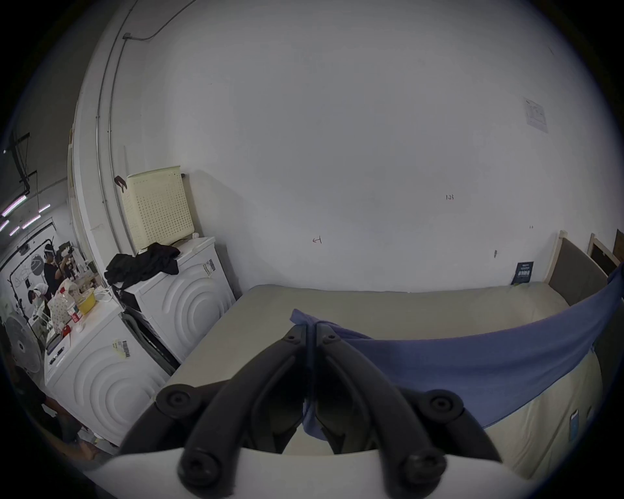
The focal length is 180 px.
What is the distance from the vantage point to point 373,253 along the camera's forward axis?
2.846ft

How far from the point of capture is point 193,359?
23.12 inches

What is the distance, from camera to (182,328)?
2.344 feet

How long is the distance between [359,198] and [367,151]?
0.213m

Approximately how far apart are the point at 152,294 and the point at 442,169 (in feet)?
4.423

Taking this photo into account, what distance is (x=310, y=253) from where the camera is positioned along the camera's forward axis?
0.971 meters

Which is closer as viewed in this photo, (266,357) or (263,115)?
(266,357)

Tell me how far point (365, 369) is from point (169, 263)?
0.928 m

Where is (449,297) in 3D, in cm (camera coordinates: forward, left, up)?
(72.1, -66.8, -23.0)

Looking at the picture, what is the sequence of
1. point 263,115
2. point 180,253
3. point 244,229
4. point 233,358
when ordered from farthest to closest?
point 244,229 → point 180,253 → point 263,115 → point 233,358

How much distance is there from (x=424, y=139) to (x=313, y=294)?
2.975 ft

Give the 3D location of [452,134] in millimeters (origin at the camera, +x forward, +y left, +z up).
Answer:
(524, -590, 489)

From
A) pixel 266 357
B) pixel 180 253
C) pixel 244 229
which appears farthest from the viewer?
pixel 244 229

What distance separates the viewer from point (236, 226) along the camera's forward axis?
1.039 m

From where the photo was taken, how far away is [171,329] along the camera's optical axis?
64.9 cm

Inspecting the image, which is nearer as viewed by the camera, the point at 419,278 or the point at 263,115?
the point at 263,115

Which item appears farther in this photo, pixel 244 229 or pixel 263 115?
pixel 244 229

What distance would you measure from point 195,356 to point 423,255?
1.140m

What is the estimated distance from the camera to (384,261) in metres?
0.869

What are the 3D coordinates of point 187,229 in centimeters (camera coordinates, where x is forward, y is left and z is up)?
(97.9, 78.4, 12.8)

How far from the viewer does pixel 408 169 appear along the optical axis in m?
0.659

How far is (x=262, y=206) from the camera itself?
930 millimetres

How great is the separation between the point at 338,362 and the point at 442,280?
100.5 cm
